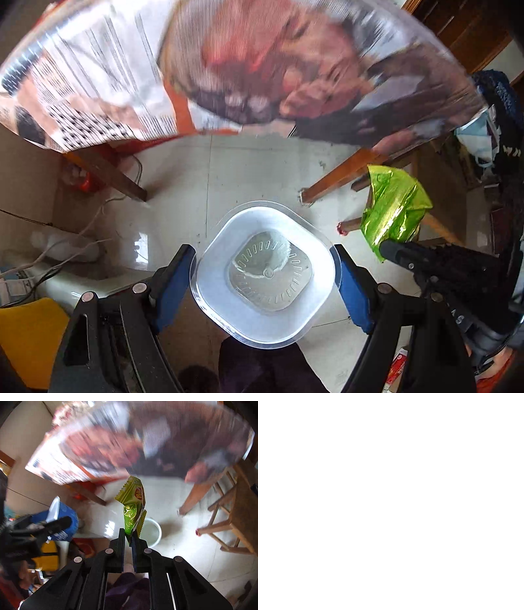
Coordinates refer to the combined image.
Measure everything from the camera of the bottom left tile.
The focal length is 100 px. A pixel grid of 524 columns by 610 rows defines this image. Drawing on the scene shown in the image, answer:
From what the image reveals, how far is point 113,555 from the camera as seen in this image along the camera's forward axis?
7.4cm

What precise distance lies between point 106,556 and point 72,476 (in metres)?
0.337

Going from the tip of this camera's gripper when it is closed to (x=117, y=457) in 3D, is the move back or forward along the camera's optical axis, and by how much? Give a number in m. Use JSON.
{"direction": "forward", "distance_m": 0.059}

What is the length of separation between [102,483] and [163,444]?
0.862m

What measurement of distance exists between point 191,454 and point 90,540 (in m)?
0.861

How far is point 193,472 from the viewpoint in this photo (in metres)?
0.167

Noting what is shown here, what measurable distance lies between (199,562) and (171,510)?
1.536 ft

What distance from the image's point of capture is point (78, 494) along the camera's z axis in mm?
800

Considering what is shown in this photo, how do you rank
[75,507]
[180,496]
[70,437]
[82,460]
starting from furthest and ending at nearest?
[75,507]
[180,496]
[82,460]
[70,437]

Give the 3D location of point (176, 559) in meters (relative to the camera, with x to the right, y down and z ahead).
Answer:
(0.039, 0.041, 0.063)

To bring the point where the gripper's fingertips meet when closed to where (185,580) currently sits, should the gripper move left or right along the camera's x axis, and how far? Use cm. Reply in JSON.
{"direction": "right", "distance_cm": 3.8}

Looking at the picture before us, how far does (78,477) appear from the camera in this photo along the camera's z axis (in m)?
0.315

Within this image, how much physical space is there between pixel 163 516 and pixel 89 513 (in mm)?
672

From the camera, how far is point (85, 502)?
972 mm

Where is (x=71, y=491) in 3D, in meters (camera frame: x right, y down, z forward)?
(-0.542, -0.161, 0.873)

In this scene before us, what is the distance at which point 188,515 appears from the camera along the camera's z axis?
62.2cm

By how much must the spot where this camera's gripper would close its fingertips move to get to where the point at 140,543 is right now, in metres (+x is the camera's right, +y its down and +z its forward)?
(0.012, -0.001, -0.038)

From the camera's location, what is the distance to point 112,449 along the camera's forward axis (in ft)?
0.545

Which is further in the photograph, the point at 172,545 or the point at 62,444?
the point at 172,545

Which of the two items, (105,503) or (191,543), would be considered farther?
(105,503)

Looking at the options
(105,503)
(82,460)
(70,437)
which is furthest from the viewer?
(105,503)

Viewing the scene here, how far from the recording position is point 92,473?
0.895 feet

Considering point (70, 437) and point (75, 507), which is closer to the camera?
point (70, 437)

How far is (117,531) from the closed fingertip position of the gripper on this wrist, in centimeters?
66.8

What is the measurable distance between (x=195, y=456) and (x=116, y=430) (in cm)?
14.0

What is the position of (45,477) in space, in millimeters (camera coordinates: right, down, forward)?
(-397, -146, 349)

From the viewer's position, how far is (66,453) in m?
0.184
